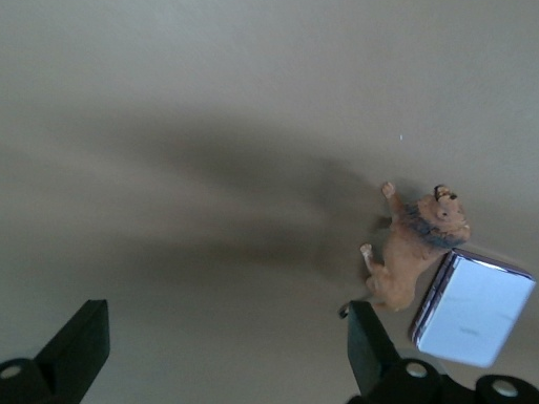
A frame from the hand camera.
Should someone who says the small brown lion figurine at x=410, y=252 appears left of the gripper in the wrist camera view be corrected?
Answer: yes
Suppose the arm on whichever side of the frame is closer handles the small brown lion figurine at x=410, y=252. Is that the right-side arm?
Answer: yes
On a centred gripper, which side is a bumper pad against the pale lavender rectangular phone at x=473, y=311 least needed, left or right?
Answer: left
